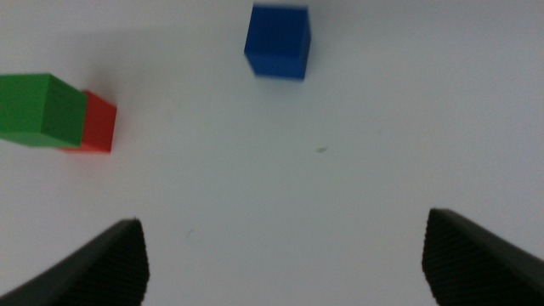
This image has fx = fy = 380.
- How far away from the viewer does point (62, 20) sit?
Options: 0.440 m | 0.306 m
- 0.440 m
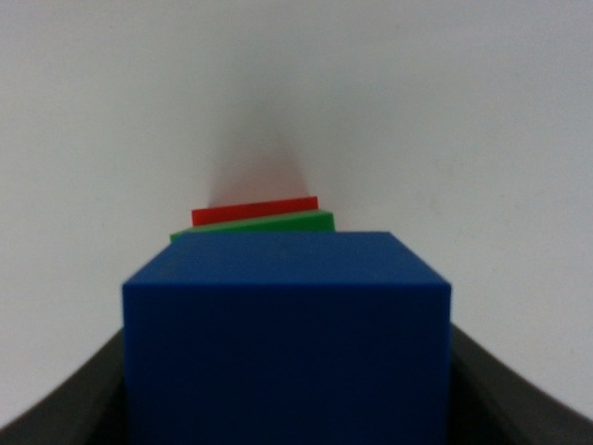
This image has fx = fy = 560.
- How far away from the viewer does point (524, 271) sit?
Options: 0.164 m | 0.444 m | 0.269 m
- 0.269 m
